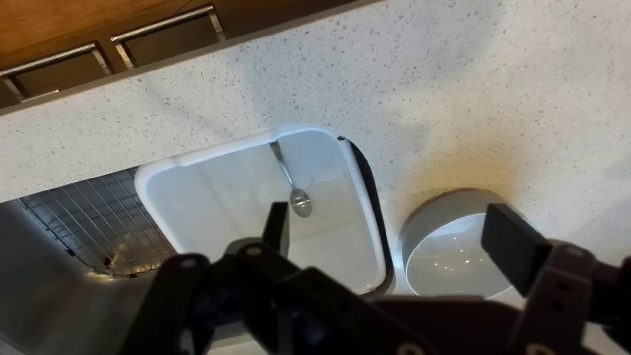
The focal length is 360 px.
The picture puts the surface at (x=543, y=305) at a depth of 8.5 cm.
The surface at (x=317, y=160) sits 67.6 cm from the camera.
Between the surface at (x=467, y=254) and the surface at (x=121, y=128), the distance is 47.2 cm.
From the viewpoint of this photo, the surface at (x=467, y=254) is 50.7 cm away.
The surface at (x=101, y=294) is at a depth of 85.0 cm.
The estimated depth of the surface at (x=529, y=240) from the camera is 12.7 cm.
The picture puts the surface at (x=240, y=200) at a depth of 72.5 cm.
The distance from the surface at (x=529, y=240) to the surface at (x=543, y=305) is 4.8 cm.
